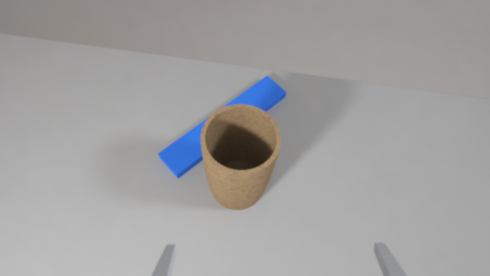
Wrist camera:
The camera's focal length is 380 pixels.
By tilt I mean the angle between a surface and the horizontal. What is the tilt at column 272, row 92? 0 deg.
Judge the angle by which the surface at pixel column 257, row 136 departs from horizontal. 88 deg.
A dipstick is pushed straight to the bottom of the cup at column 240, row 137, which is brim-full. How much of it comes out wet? 99 mm.
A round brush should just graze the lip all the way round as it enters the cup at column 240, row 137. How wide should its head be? 61 mm.
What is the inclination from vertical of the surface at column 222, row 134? 1 deg.
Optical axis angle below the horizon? 61 deg.
